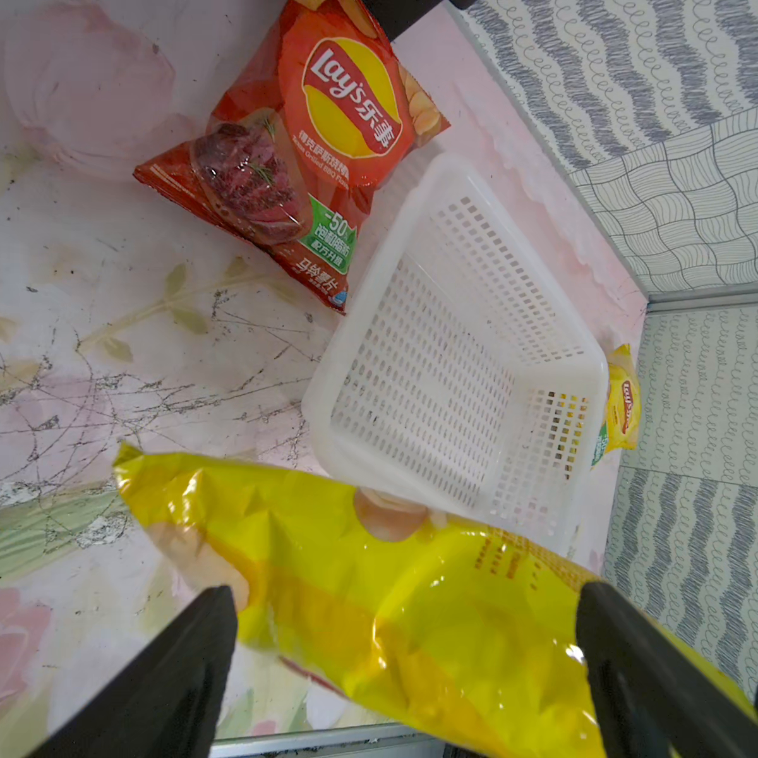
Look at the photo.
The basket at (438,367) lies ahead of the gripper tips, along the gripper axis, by fourteen inches.
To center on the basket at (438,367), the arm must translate right.
